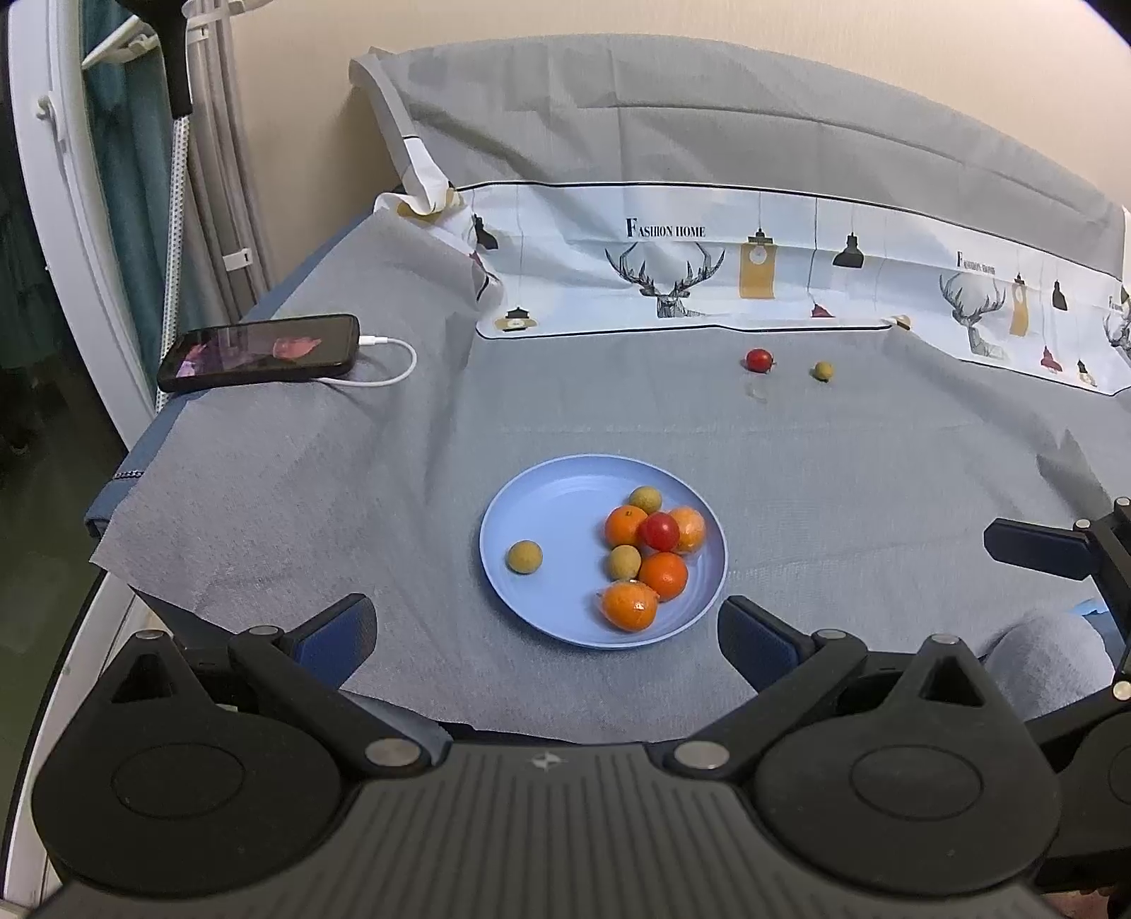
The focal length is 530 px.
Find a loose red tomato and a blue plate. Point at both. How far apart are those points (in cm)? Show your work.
Loose red tomato: pixel (758, 359), depth ≈ 62.5 cm
Blue plate: pixel (559, 495), depth ≈ 46.5 cm
Offset in the image plane ≈ 30.6 cm
Depth offset = 62.5 - 46.5 = 16.0 cm
Total distance = √(offset in the image plane² + depth offset²) = √(30.6² + 16.0²) = 34.5 cm
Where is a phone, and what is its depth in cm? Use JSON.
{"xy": [262, 352], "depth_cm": 34.2}
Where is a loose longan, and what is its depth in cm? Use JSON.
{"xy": [822, 371], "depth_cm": 61.9}
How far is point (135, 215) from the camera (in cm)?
59.8
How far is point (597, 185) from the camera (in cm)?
68.3
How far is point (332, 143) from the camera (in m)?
0.795
